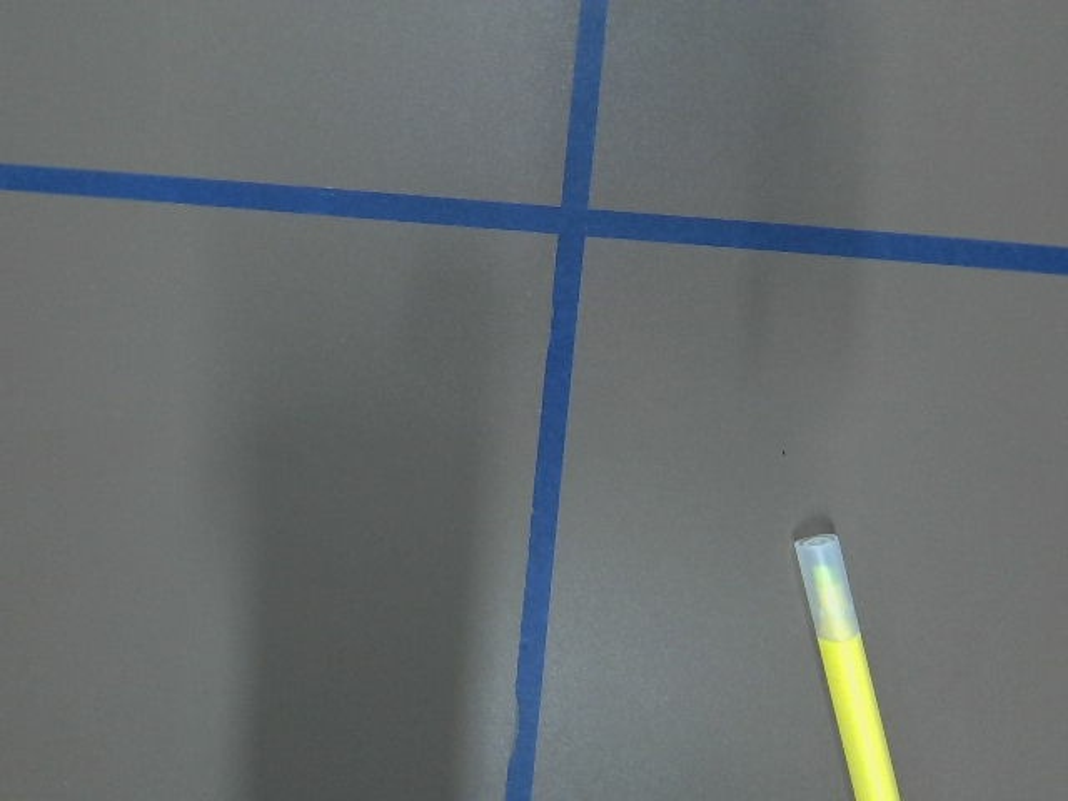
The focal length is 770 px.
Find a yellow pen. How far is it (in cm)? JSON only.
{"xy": [828, 593], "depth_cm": 28.5}
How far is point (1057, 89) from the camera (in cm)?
27.9
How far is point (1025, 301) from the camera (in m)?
0.283
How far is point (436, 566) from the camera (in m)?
0.298
